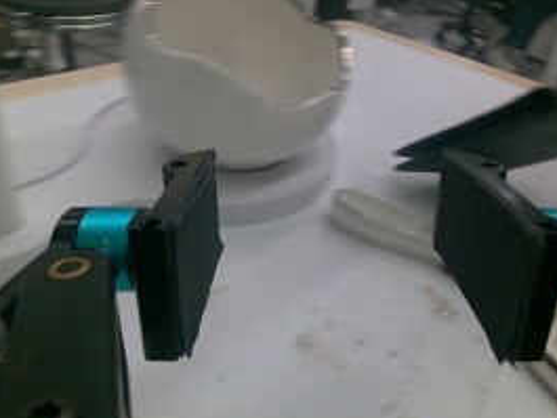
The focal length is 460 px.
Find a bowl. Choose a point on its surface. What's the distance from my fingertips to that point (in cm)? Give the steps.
Where the fingertips would meet: pixel (327, 210), depth ≈ 11.4 cm
Bowl: pixel (232, 76), depth ≈ 21.8 cm
Forward = object depth − fingertip depth = 21.8 − 11.4 = 10.4 cm
Right of the fingertips ≈ -3.6 cm
Down from the fingertips ≈ -5.7 cm
Distance = √(forward² + right² + down²) = √(10.4² + (-3.6)² + (-5.7)²) = 12.4 cm
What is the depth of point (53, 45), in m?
1.864
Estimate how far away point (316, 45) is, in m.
0.307
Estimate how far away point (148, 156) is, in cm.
28.4
